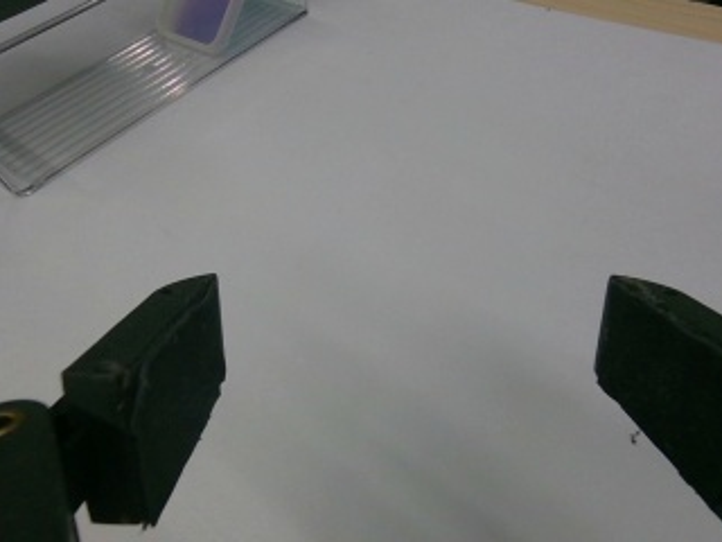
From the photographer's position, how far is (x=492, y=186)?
0.815ft

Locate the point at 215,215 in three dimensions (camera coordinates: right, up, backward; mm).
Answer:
(-76, 29, -258)

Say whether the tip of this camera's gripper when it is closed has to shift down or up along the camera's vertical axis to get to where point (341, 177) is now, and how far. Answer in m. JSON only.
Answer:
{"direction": "up", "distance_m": 0.057}

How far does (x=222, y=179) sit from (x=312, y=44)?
14.5cm

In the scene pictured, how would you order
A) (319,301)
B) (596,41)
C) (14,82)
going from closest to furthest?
(319,301)
(596,41)
(14,82)

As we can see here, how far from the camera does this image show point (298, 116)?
11.93 inches

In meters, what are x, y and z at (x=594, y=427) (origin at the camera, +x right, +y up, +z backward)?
(0.083, -0.056, -0.172)

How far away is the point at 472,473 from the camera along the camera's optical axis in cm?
16.8

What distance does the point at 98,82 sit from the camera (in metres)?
0.354

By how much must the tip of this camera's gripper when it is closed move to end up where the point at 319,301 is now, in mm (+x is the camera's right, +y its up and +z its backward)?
(-29, -7, -106)

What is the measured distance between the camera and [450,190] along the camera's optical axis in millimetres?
250

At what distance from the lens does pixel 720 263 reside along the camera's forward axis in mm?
206

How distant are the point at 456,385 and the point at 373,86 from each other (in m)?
0.206

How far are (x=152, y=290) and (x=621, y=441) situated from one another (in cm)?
20.6

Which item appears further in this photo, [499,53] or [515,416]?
[499,53]

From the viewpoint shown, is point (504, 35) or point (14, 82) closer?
point (504, 35)

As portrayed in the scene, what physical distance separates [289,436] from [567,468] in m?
0.098

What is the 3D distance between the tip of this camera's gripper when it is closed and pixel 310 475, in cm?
9.5

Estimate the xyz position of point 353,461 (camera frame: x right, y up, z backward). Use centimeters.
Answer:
(-0.3, -6.8, -17.5)

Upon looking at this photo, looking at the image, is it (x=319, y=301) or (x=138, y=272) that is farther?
(x=138, y=272)

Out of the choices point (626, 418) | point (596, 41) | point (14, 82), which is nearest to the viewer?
point (626, 418)

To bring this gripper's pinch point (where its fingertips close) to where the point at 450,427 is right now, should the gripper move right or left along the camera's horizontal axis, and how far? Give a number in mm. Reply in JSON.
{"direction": "right", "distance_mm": 22}

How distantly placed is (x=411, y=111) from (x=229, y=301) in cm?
15.8

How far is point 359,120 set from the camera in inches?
11.54

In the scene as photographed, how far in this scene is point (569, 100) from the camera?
28.3 centimetres

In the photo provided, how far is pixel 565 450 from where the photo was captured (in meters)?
0.169

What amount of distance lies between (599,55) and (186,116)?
0.266m
